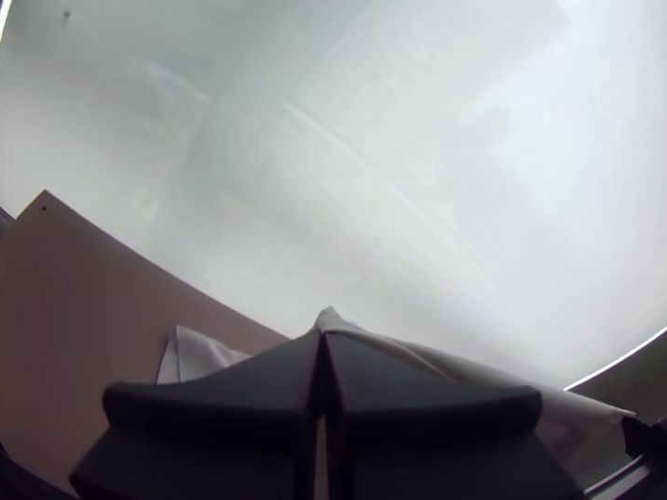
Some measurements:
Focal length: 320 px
Camera-wise, the spot at (x=141, y=456) or the spot at (x=118, y=295), which is closer?

the spot at (x=141, y=456)

Please compare the spot at (x=486, y=109) and the spot at (x=471, y=251) and say which is nearer to the camera.

the spot at (x=486, y=109)

distance from camera to the spot at (x=548, y=86), in centimeters?

36.1 cm

How far does the camera sit from the spot at (x=350, y=36), in centimeters?

35.6 cm

Along the viewing direction, how far away is the spot at (x=558, y=137), in centimeters?

40.5 cm

